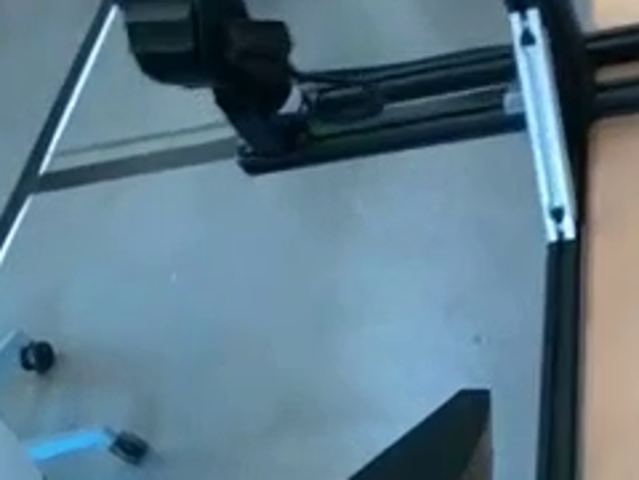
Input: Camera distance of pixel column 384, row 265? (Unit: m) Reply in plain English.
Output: Pixel column 384, row 265 is at a depth of 1.77 m.
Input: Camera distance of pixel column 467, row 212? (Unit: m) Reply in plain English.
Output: Pixel column 467, row 212 is at a depth of 1.76 m.
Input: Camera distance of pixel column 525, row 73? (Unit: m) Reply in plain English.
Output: Pixel column 525, row 73 is at a depth of 0.56 m.
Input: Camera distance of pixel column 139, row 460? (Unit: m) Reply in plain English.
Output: Pixel column 139, row 460 is at a depth of 1.76 m.
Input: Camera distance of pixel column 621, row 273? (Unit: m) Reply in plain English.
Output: Pixel column 621, row 273 is at a depth of 0.53 m.
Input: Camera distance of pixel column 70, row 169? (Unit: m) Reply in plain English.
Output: Pixel column 70, row 169 is at a depth of 2.47 m.
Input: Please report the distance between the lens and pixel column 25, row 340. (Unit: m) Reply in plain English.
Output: The camera sees pixel column 25, row 340 at a depth of 2.06 m.
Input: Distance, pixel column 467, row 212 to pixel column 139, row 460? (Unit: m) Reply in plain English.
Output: The estimated distance from pixel column 139, row 460 to pixel column 467, row 212 is 0.80 m.
